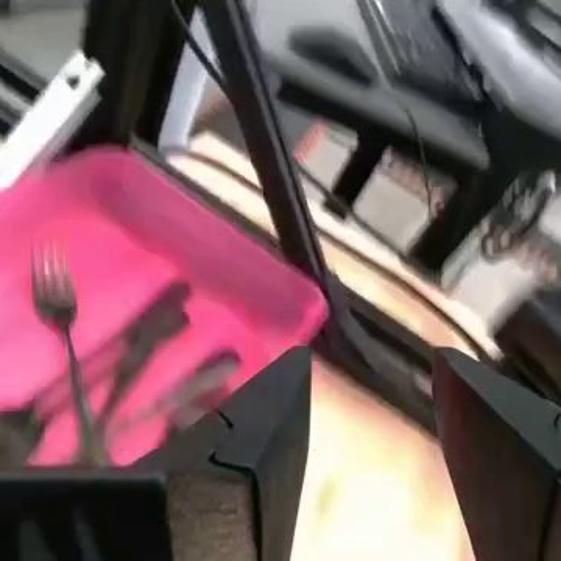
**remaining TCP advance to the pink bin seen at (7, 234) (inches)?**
7.3 in

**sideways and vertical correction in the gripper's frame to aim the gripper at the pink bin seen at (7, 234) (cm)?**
left by 19.7 cm, down by 2.1 cm

